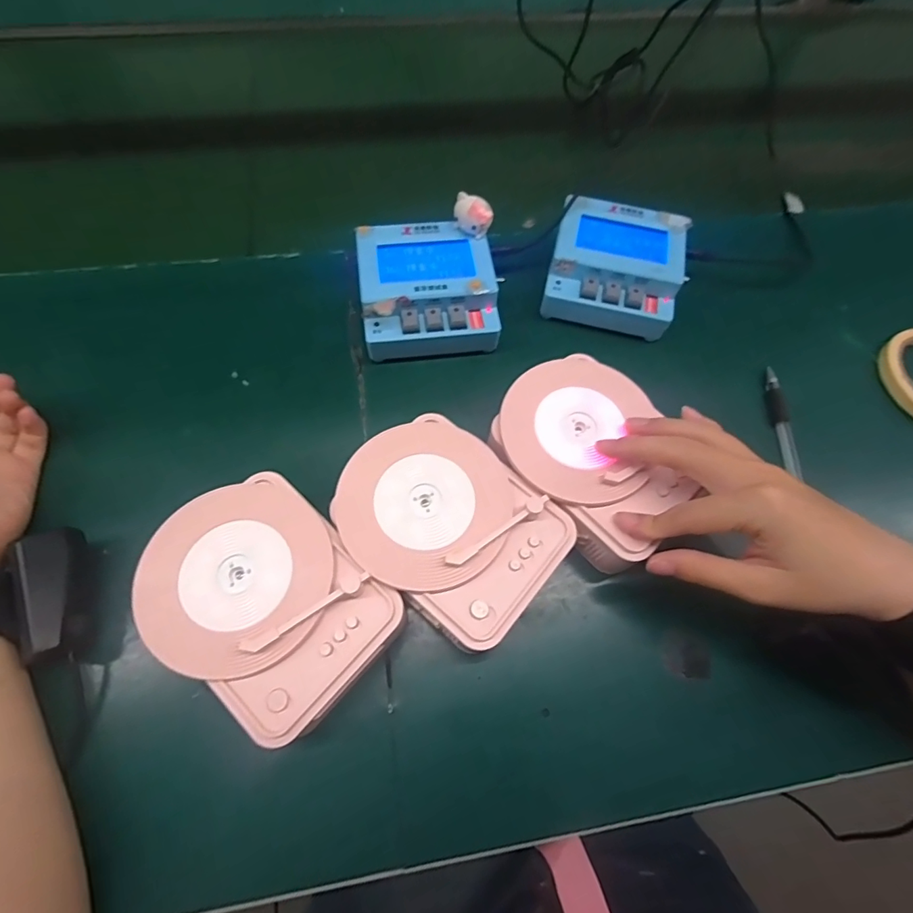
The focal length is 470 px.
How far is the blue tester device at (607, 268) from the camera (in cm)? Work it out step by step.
Opposite edges: (553, 249), (687, 279)
Actual size ≈ 11.3 cm
Apparent size = √((687 − 553)² + (279 − 249)²) = 137 px
Distance = focal length × actual size ÷ apparent size = 470 × 11.3 ÷ 137 = 38.8 cm
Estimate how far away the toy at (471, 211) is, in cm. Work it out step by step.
Opposite edges: (453, 208), (492, 221)
Actual size ≈ 3.1 cm
Apparent size = √((492 − 453)² + (221 − 208)²) = 41 px
Distance = focal length × actual size ÷ apparent size = 470 × 3.1 ÷ 41 = 35.5 cm
